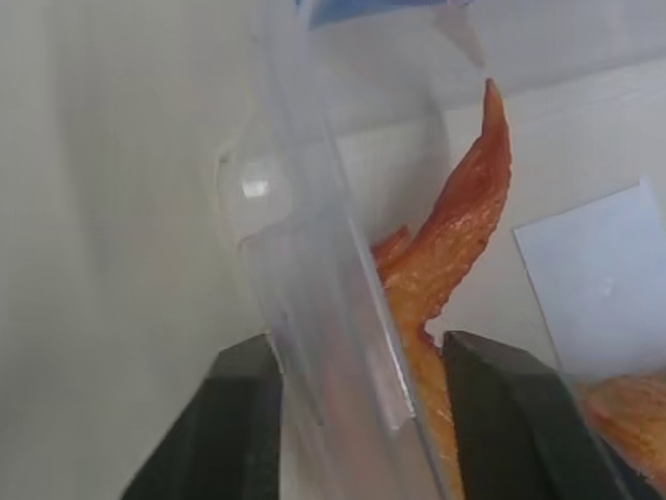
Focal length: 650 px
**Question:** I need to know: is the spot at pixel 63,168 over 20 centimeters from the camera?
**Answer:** No.

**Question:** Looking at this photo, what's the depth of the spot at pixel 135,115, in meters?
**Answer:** Roughly 0.123 meters.

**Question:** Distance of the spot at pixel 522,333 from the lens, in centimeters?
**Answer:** Roughly 15.1 centimeters.

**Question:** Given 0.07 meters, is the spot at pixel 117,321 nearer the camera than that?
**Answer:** No.

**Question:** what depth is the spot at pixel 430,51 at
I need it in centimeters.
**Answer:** Roughly 14.7 centimeters.

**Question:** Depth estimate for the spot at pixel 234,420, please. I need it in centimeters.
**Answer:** Roughly 7.1 centimeters.

